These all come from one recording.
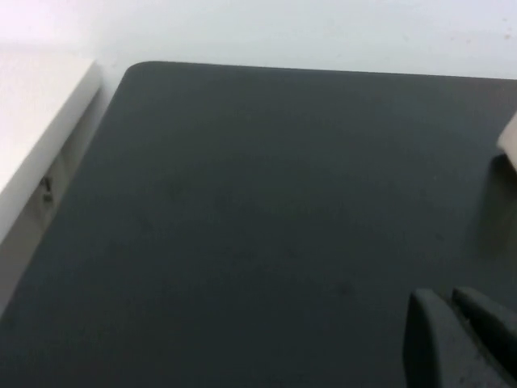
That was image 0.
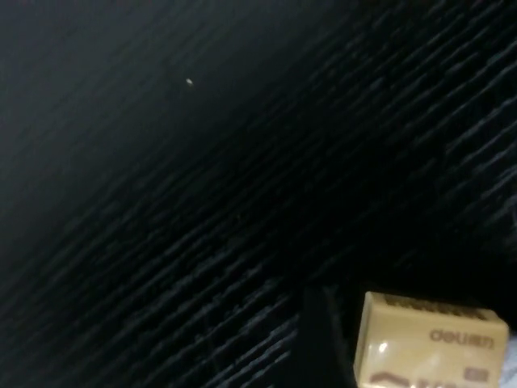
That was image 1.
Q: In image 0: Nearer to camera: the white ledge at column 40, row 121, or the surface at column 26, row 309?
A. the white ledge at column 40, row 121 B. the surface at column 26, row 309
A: B
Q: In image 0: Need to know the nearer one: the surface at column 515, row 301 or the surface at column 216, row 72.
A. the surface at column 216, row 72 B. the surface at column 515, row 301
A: B
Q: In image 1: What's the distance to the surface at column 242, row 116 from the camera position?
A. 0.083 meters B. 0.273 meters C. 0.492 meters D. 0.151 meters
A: D
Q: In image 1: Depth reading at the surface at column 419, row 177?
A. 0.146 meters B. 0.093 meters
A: A
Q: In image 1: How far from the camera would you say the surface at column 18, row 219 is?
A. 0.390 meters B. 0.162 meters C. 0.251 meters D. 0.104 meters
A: B
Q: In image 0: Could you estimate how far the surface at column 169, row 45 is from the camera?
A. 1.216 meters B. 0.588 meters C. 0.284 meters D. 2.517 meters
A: B
